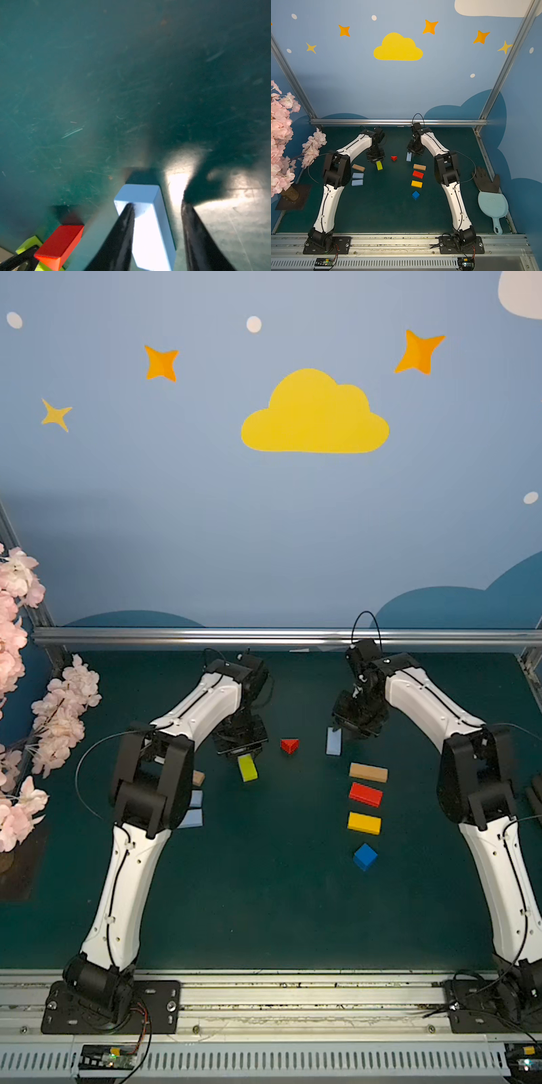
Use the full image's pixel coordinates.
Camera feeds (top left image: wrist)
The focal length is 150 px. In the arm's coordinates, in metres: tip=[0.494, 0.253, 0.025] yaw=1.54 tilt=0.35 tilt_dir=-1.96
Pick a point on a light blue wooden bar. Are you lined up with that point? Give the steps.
Light blue wooden bar: at (150, 232)
Where the gripper would land: (162, 219)
Error right in the image ≈ -0.007 m
Error up in the image ≈ -0.009 m
Image right, in the arm's axes = (cos(yaw), sin(yaw)) = (cos(1.54), sin(1.54)) = (0.031, 1.000)
Image up, in the arm's axes = (-sin(yaw), cos(yaw)) = (-1.000, 0.031)
Move = error right × image right + error up × image up = -0.007 × (0.031, 1.000) + (-0.009) × (-1.000, 0.031) = (0.009, -0.007) m
Target = tip + move = (0.494, 0.253) + (0.009, -0.007) = (0.503, 0.246) m
Length of the move = √(0.009² + (-0.007)²) = 0.011 m
Lined up (within 0.02 m)? 0.011 < 0.02, so yes
